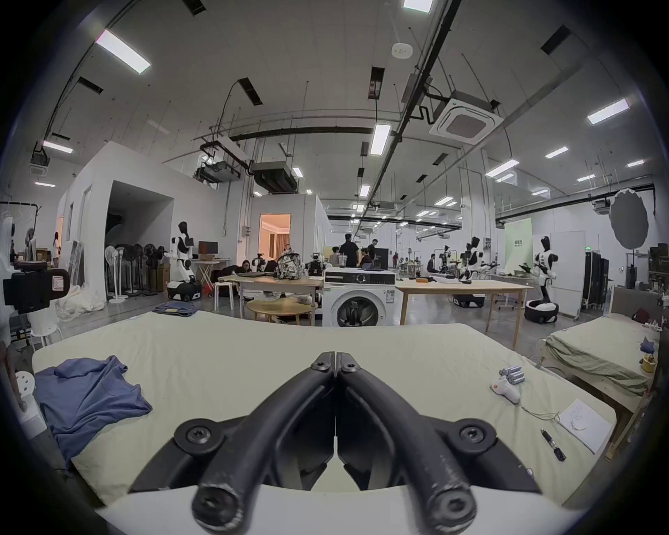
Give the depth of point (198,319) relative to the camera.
Roughly 95.8 cm.
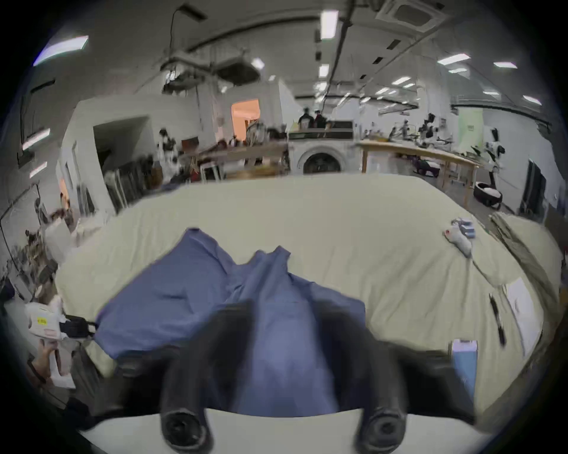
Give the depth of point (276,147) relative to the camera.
Roughly 150.0 cm.
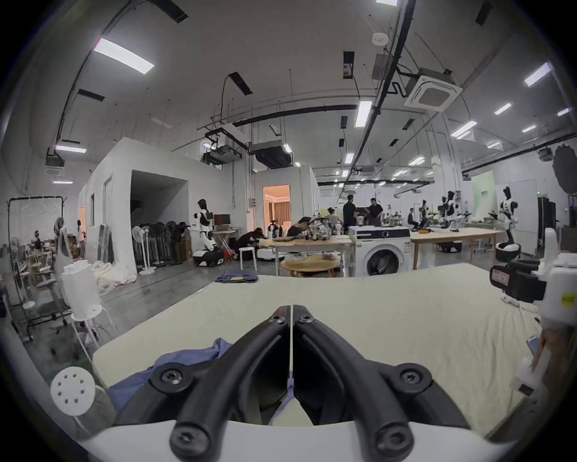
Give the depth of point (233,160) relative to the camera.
Roughly 616.2 cm.
